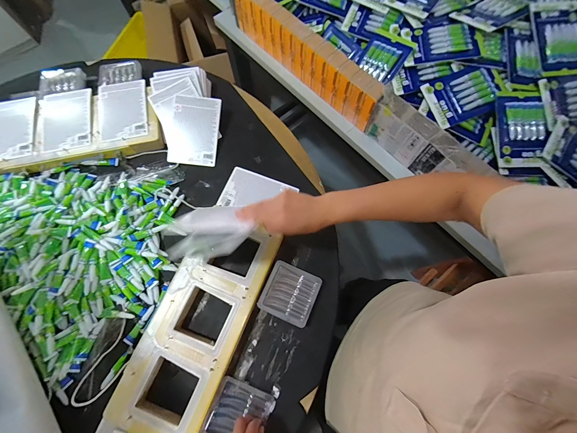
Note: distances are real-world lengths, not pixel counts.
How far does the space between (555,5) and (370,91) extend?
49.3 cm

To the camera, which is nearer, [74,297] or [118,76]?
[74,297]

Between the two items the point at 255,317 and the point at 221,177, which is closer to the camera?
the point at 255,317

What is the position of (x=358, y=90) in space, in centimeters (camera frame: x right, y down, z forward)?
(15.7, -28.2, 57.1)

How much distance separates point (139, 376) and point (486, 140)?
2.877 feet

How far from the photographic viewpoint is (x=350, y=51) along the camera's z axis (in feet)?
2.20

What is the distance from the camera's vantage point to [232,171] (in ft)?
2.06

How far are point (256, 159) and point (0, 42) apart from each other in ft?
7.26

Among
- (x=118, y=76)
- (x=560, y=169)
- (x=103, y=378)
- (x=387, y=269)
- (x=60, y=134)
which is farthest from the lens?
(x=387, y=269)

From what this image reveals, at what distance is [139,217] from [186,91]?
328 mm

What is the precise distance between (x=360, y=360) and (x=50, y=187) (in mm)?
742

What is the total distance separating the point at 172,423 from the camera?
1.456ft

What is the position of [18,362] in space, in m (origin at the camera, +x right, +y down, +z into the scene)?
(-0.481, 0.260, 0.456)

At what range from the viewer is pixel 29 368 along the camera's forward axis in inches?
18.23

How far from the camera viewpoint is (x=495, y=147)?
585 millimetres

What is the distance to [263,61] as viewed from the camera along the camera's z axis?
0.74 m

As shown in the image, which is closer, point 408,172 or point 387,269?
point 408,172

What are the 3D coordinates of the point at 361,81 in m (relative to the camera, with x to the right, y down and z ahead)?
(0.162, -0.297, 0.563)

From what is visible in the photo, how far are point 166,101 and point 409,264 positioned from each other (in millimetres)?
1265

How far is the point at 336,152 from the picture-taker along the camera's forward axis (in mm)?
1527

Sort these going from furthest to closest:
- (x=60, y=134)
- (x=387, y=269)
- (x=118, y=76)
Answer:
(x=387, y=269) > (x=118, y=76) > (x=60, y=134)

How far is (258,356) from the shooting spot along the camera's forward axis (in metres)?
0.51

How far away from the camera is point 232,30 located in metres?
0.78
